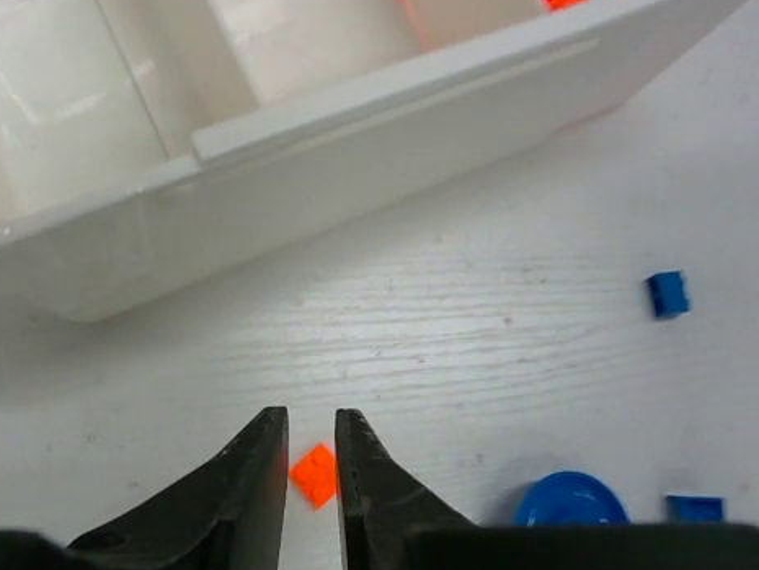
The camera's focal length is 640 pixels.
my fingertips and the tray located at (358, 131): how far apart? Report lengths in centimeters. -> The Euclidean distance from the gripper fingertips to the tray located at (358, 131) is 6.8 cm.
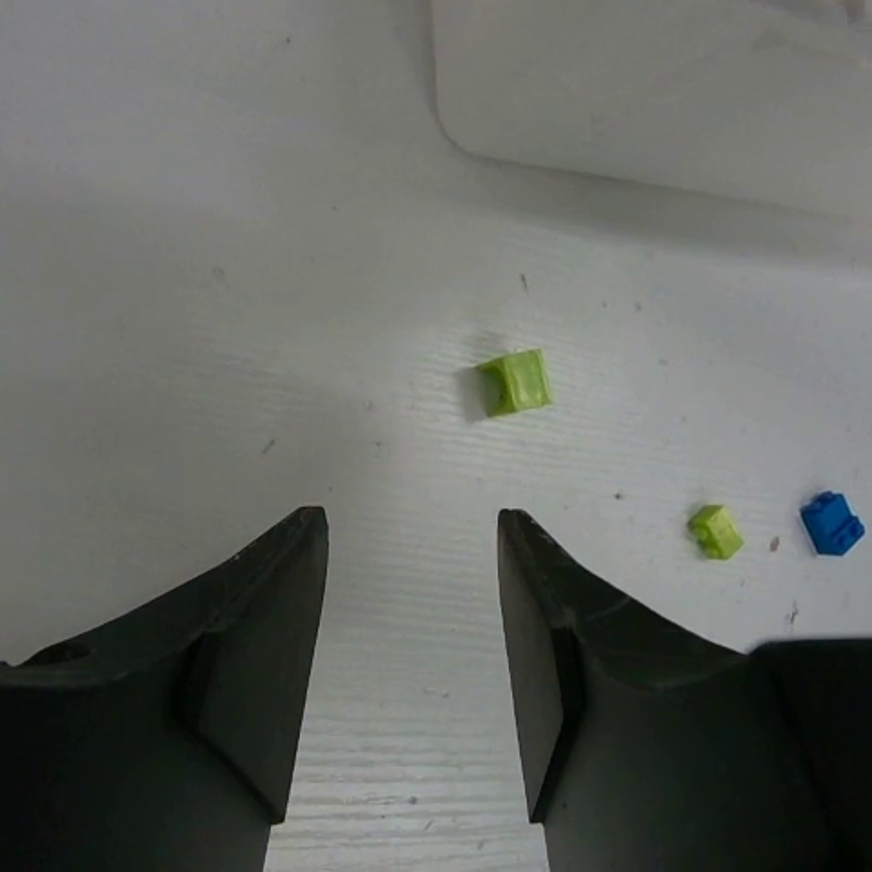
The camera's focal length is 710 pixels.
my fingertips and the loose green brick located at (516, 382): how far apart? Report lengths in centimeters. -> The Euclidean distance from the gripper fingertips to the loose green brick located at (516, 382) is 6.2 cm.
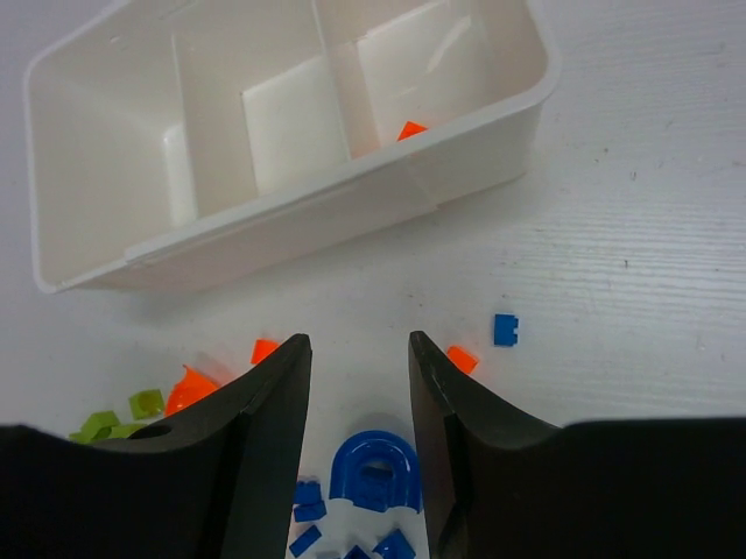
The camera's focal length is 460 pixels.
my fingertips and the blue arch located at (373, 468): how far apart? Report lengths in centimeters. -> The Euclidean distance from the gripper fingertips to the blue arch located at (373, 468) is 12.4 cm.
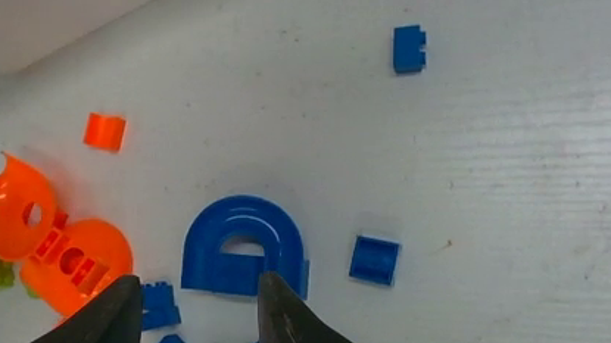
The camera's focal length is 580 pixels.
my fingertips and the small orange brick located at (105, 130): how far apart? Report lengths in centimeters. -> The Euclidean distance from the gripper fingertips to the small orange brick located at (105, 130) is 15.0 cm.
